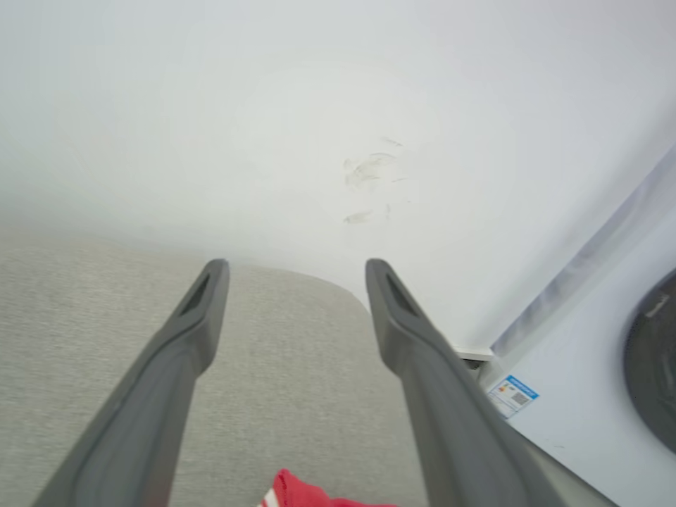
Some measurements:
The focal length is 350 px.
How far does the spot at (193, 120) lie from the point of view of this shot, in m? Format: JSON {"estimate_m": 0.472}
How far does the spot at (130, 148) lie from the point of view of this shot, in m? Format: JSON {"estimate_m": 0.470}
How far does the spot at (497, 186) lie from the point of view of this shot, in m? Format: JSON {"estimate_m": 0.662}
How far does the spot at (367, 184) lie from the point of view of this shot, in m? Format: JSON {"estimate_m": 0.599}
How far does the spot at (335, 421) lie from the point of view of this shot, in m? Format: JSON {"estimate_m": 0.300}
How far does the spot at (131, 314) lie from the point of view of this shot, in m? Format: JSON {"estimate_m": 0.293}
